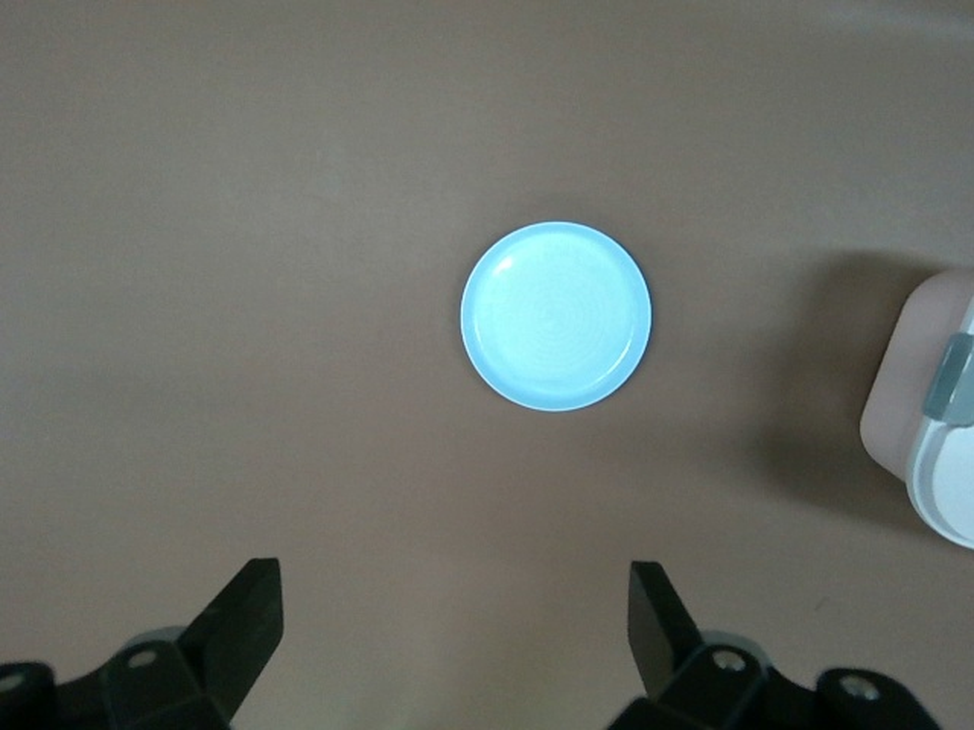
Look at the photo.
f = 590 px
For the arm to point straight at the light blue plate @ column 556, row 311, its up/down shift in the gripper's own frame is eighty-five millimetres up.
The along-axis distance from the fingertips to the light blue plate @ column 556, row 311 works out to four hundred thirty-four millimetres.
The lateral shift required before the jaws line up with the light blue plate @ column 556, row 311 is seventy-four millimetres to the right.
